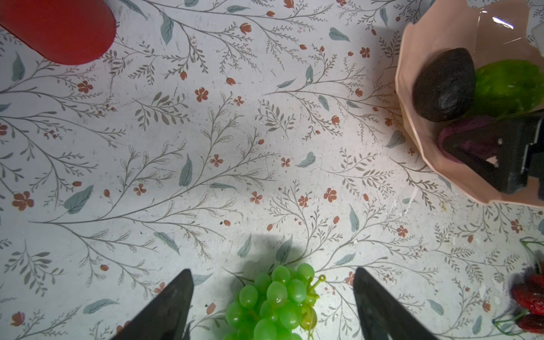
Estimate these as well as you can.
> Panning a tight window horizontally from the black avocado at (444, 85) toward the red pencil cup at (67, 30): is that a pan to the right or left?
Left
> If a scanner read this picture from top to bottom, which of the red pencil cup at (67, 30) or the black avocado at (444, 85) would get scanned first?
The red pencil cup
> Sweeping upward from the bottom border of the picture, would the red pencil cup at (67, 30) be reached after the black avocado at (444, 85)?
Yes
> If someone behind the camera can't find the red pencil cup at (67, 30), should I say check to the left or right of the black avocado at (444, 85)?
Left
